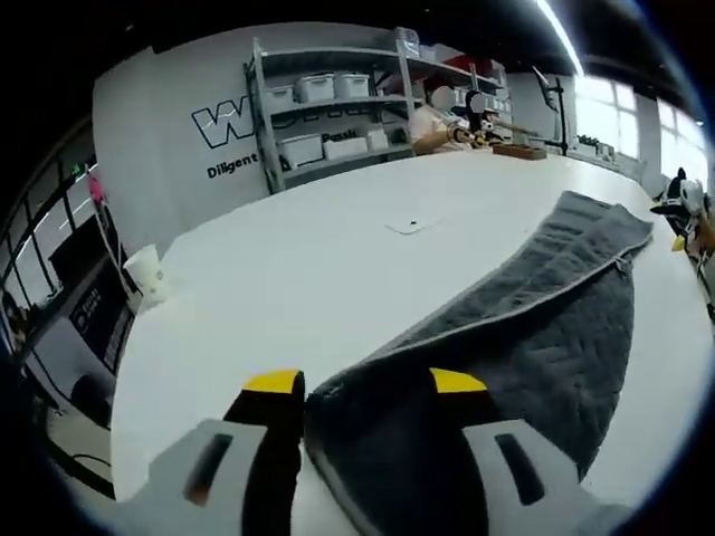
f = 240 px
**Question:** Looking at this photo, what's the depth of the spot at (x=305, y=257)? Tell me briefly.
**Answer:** The spot at (x=305, y=257) sits about 0.321 metres away.

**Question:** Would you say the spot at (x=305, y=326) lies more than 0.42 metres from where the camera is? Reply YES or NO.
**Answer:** NO

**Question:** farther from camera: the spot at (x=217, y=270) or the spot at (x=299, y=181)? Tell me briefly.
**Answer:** That would be the spot at (x=299, y=181).

